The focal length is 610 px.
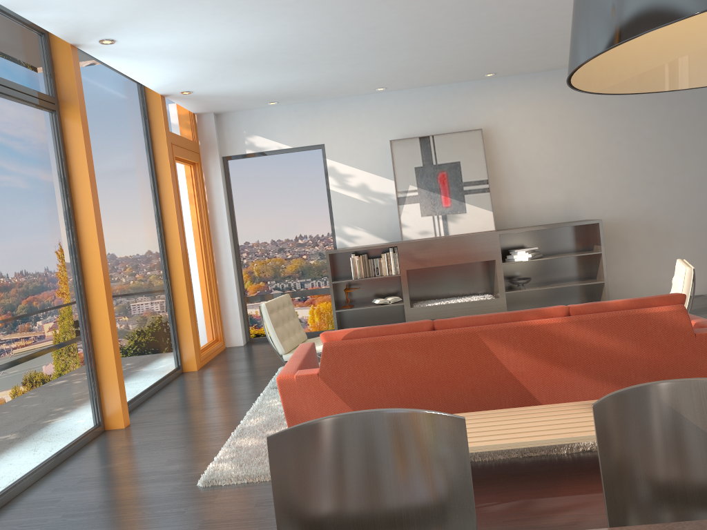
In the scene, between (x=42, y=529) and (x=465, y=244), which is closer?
(x=42, y=529)

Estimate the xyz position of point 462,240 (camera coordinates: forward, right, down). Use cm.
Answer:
(751, 134, -24)

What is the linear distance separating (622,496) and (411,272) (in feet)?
20.2

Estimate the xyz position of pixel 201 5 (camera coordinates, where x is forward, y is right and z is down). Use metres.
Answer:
(4.42, -1.10, -1.83)

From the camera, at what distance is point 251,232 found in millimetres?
8408

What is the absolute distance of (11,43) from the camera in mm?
4416

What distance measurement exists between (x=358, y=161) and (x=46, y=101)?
424 centimetres

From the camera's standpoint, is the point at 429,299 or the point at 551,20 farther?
the point at 429,299

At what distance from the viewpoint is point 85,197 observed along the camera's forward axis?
4.96 metres

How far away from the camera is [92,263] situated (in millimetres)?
4990

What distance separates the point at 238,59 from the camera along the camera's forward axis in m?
5.84

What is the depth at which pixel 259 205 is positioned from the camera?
330 inches

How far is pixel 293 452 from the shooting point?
1502 millimetres

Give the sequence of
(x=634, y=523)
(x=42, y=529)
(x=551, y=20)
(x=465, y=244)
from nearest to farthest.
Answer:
(x=634, y=523)
(x=42, y=529)
(x=551, y=20)
(x=465, y=244)

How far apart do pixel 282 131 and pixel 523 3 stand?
12.7 ft

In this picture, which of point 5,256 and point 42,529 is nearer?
point 42,529

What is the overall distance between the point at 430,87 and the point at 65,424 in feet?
19.3

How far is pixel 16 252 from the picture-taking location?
13.8 ft

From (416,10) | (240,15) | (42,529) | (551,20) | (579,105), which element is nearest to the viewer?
(42,529)

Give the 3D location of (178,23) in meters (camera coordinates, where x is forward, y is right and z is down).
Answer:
(4.73, -1.35, -1.82)

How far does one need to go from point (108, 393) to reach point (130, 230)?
5.75ft

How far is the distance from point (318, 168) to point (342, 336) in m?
5.09

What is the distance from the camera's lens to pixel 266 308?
560cm
